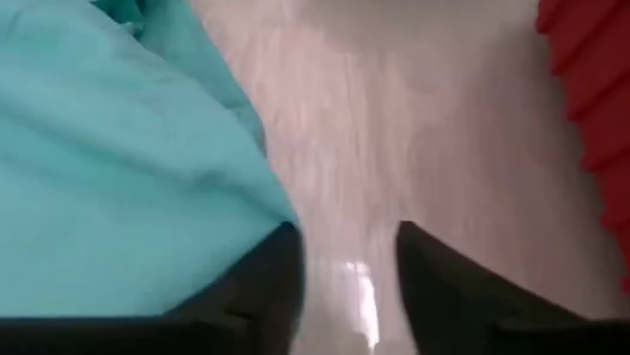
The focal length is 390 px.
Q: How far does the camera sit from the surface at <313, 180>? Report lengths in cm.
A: Roughly 24.2 cm.
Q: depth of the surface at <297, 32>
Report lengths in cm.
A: Roughly 28.5 cm from the viewpoint.
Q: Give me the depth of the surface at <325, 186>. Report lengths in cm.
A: About 24.1 cm from the camera.
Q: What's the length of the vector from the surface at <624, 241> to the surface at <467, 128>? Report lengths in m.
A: Best guess: 0.106 m.
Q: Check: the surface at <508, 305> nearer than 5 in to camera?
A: Yes
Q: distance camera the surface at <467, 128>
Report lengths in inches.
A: I'd estimate 10.3 in.
